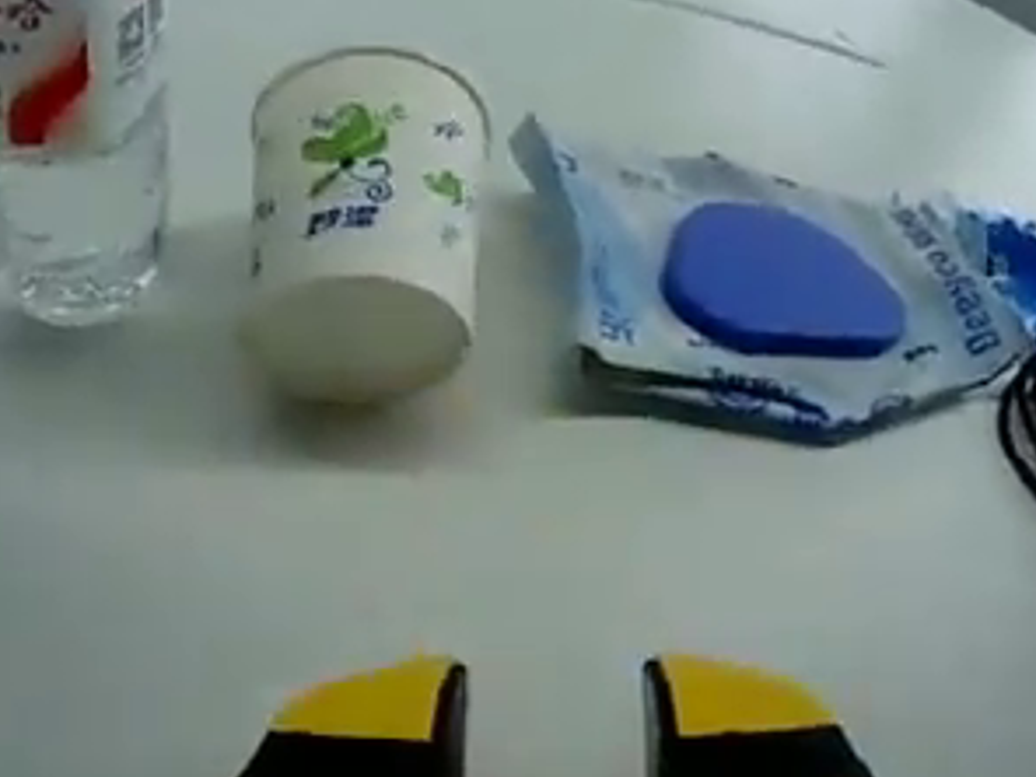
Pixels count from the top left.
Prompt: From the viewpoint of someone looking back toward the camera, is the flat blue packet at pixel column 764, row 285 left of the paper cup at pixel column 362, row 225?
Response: Yes.

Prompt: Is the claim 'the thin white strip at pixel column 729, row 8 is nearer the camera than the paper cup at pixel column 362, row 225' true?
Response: No.

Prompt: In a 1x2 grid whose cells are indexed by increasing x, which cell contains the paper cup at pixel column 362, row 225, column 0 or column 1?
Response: Column 0.

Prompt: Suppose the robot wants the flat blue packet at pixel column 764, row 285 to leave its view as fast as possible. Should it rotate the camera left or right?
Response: Left.

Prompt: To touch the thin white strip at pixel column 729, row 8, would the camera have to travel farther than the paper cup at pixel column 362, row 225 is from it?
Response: Yes.

